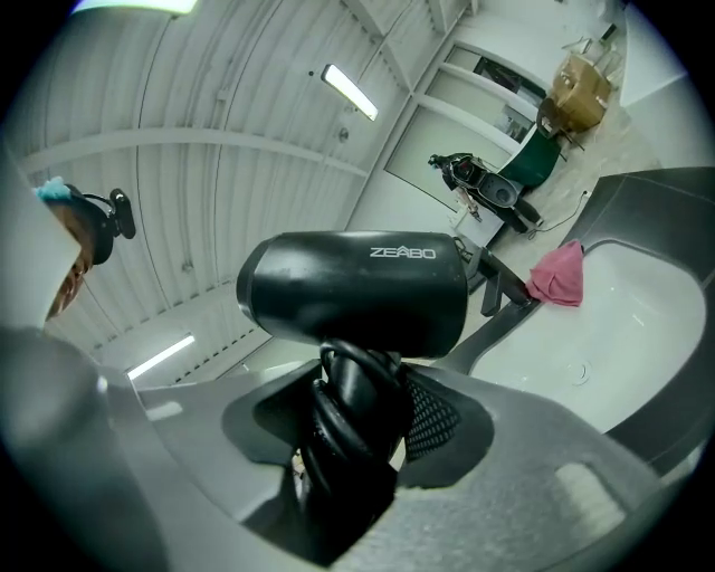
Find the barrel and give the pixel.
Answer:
(359, 294)

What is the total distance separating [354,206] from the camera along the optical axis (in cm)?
346.6

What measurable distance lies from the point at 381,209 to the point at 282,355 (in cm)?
408.6

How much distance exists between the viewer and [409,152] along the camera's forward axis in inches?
110.09

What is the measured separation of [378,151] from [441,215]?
5.722ft

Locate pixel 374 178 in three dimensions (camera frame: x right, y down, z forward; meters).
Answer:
(0.357, -2.172, 3.268)

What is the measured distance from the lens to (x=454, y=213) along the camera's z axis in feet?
9.245

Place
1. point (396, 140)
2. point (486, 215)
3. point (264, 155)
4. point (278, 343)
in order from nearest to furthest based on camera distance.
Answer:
1. point (264, 155)
2. point (486, 215)
3. point (396, 140)
4. point (278, 343)

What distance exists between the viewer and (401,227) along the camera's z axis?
3.361 m

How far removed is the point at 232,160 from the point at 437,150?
329.6 centimetres

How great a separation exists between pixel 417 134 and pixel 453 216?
177.6 centimetres

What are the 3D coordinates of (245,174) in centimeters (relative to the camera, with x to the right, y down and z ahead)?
(-117.0, -109.5, 139.4)

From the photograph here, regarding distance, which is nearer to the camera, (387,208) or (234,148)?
(234,148)

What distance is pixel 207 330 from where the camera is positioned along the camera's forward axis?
7.267 feet

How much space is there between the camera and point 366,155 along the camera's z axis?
288.4 cm

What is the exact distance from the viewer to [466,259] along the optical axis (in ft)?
6.749

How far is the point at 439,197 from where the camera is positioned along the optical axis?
285.3 cm

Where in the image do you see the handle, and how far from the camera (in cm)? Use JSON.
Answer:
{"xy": [356, 393], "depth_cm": 6.8}

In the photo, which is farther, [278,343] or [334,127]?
[278,343]
